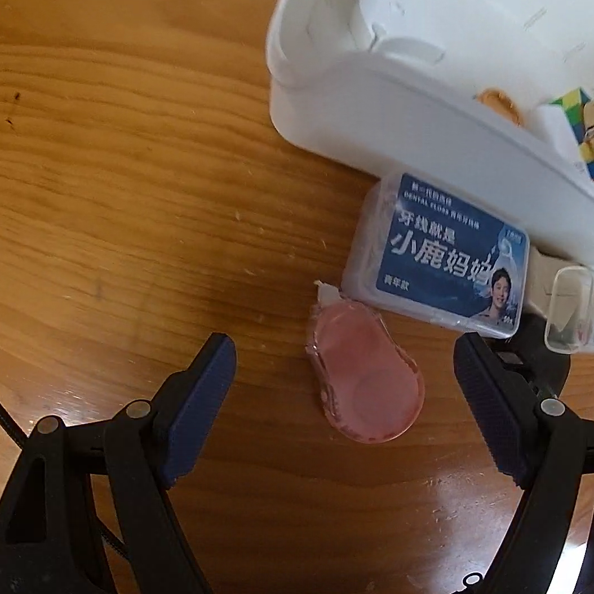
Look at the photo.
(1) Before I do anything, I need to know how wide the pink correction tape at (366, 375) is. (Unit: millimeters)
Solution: My estimate is 40 mm.
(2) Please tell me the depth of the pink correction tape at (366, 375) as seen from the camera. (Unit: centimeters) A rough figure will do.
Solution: Looks like 15 cm.
